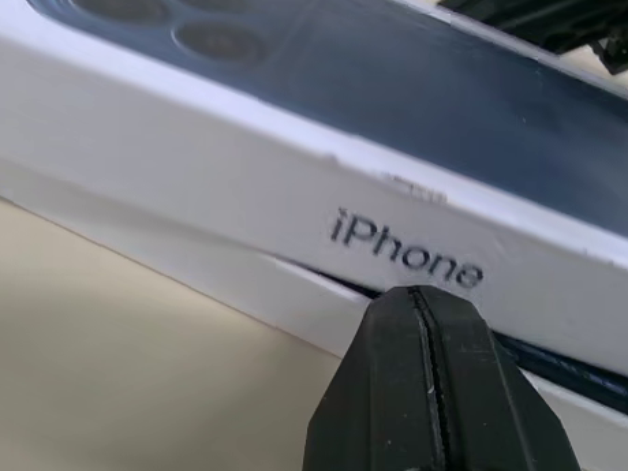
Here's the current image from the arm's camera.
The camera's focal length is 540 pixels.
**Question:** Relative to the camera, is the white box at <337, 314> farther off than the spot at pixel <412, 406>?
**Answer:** yes

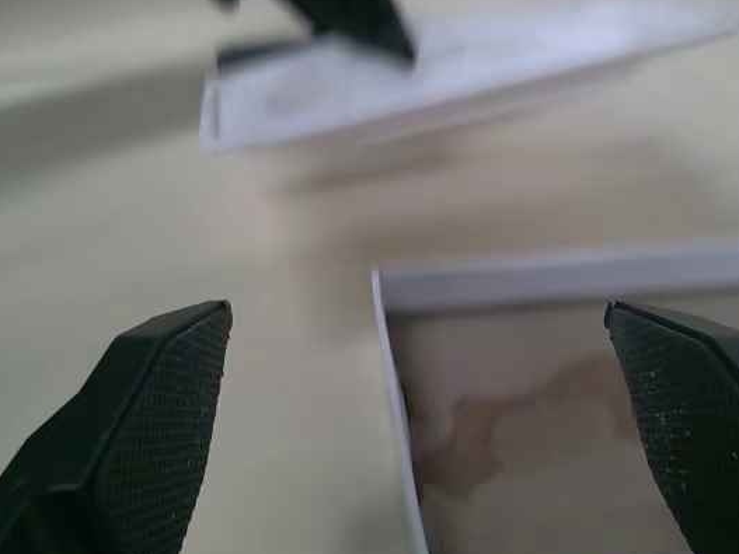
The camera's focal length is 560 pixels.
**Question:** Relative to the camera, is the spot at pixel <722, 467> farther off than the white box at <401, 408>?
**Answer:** no

